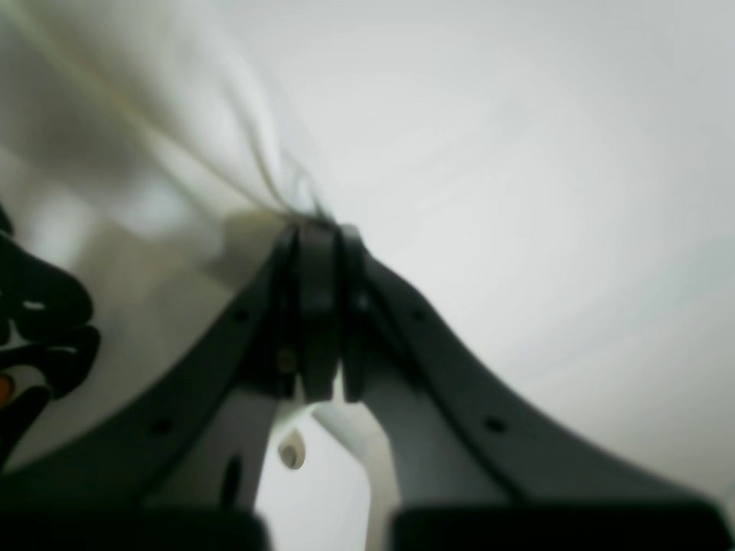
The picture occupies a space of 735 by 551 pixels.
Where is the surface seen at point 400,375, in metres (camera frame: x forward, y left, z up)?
(0.078, -0.006, -0.018)

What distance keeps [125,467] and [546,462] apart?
0.053 meters

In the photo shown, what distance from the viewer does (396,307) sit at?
8.7cm

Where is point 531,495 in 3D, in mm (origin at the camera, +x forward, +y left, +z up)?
(50, -19, -25)

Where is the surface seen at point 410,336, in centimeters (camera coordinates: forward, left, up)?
(7.9, -0.8, -1.1)

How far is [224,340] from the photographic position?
7.6 centimetres

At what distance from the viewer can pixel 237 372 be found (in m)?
0.070

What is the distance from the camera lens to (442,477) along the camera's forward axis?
2.63 inches

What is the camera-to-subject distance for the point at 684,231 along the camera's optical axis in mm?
475

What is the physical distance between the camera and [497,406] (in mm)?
65

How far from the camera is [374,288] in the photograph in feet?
0.302

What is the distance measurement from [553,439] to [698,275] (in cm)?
55.4

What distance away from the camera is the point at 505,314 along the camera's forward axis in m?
0.527

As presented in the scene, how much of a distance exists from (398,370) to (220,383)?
3.2 cm

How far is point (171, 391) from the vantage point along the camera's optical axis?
2.50 inches

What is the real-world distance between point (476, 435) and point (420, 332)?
0.082 ft
